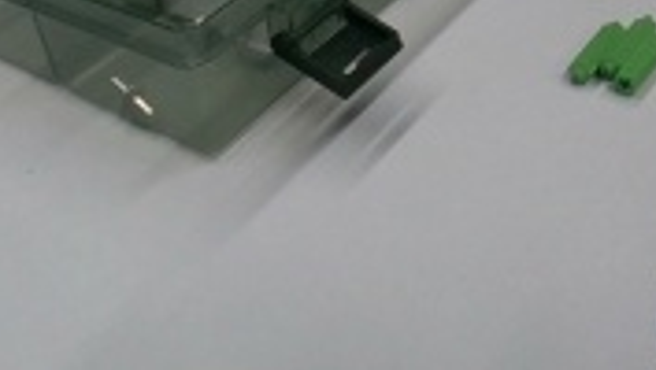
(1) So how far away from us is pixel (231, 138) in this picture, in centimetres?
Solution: 22.2
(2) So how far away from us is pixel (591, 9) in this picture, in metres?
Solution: 0.260
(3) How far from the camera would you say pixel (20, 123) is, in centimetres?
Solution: 23.7
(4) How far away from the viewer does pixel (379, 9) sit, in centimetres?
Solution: 26.4
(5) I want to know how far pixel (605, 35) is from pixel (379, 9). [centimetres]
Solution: 6.8
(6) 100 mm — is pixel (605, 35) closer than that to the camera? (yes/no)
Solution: No.
